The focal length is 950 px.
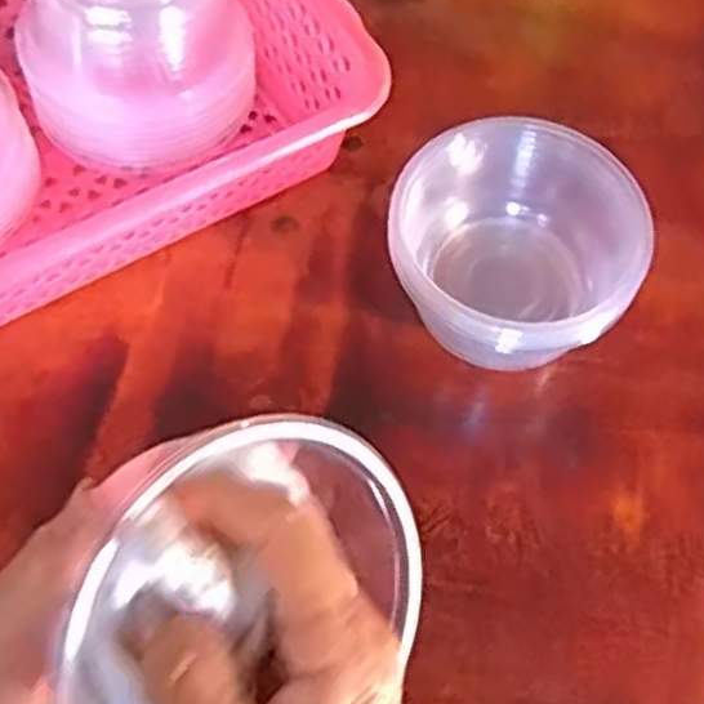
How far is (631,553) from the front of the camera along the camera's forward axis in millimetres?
426

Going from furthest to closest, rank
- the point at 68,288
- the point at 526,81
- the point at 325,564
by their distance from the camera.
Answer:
the point at 526,81 → the point at 68,288 → the point at 325,564

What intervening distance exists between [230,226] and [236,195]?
31 millimetres

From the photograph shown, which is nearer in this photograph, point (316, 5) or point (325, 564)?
point (325, 564)

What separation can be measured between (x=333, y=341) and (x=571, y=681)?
0.609 ft

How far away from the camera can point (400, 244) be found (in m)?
0.432

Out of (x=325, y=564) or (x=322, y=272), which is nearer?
(x=325, y=564)

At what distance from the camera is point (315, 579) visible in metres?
0.254

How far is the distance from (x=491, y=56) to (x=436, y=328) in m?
0.211

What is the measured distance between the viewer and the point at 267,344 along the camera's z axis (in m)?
0.477

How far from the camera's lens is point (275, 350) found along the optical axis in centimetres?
47.6

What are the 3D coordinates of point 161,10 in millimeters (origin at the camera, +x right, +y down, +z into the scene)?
(-90, -161, 446)

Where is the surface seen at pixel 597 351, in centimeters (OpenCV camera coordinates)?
(12.1, 0.0, 46.3)

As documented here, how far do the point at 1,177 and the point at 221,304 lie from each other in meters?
0.119

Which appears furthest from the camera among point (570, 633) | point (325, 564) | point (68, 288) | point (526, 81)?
point (526, 81)

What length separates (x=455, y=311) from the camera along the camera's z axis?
0.434 meters

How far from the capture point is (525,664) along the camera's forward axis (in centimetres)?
40.6

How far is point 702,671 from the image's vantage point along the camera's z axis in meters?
0.404

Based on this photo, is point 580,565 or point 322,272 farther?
point 322,272

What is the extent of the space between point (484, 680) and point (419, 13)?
0.385 m

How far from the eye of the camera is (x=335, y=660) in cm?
24.9

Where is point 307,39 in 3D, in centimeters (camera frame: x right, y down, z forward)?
(-2.4, -16.5, 49.1)

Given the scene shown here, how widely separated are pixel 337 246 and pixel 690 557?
22.7cm
